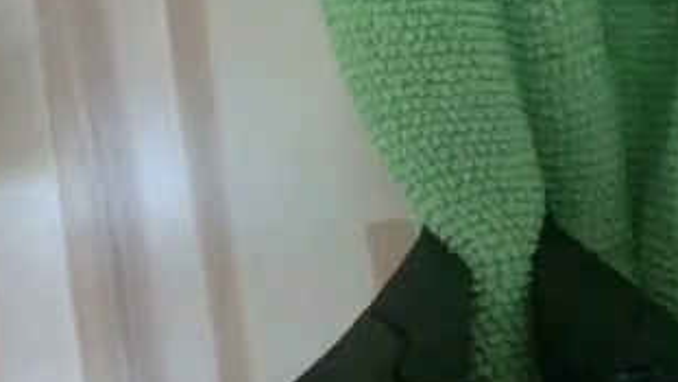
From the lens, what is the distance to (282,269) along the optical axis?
15.8 centimetres

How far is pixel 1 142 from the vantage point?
199 millimetres

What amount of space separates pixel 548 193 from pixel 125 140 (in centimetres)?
11.3

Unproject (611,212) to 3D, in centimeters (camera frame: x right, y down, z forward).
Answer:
(3.9, 0.3, 9.8)

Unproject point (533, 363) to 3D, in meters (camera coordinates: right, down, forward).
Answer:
(0.024, 0.021, 0.088)

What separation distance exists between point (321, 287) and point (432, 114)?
0.068 m

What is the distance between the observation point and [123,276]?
18.1cm

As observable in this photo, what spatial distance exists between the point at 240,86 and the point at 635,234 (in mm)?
92

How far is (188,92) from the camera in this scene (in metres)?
0.166

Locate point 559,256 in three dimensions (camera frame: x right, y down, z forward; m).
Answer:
(0.028, 0.008, 0.089)

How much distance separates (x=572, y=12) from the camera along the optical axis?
0.094m

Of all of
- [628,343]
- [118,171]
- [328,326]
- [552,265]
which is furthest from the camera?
[118,171]

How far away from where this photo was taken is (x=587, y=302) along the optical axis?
75 mm

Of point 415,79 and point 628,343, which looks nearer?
point 628,343

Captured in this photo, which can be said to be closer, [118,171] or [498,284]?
[498,284]

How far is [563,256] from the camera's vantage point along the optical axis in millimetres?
89

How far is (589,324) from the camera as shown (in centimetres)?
7.1

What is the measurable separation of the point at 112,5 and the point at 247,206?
0.201ft

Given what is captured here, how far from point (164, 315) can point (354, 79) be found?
0.097 m

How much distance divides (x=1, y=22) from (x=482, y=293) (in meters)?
0.162

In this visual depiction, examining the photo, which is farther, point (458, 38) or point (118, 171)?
point (118, 171)

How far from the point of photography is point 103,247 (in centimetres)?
18.4

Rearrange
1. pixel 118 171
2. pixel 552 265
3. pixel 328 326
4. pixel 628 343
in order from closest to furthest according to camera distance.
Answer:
pixel 628 343
pixel 552 265
pixel 328 326
pixel 118 171
